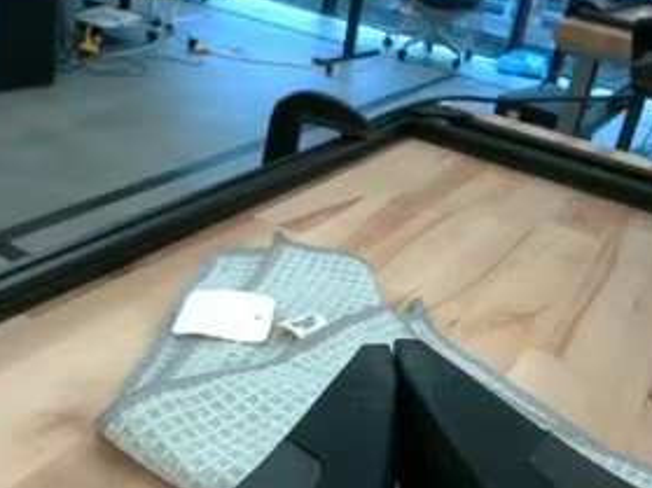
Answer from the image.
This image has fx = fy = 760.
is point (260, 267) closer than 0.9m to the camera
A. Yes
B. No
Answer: A
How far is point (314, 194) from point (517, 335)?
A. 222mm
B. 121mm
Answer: A
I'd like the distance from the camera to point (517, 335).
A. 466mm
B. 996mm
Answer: A
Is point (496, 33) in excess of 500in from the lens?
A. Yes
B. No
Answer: B
